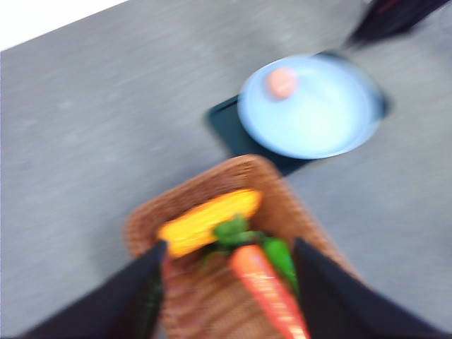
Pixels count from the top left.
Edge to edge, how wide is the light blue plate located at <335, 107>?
236 millimetres
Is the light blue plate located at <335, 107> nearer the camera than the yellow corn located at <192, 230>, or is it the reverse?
the yellow corn
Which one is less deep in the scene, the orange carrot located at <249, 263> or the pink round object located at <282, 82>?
the orange carrot
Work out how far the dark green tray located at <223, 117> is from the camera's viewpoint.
533 millimetres
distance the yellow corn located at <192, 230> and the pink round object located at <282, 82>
311 millimetres
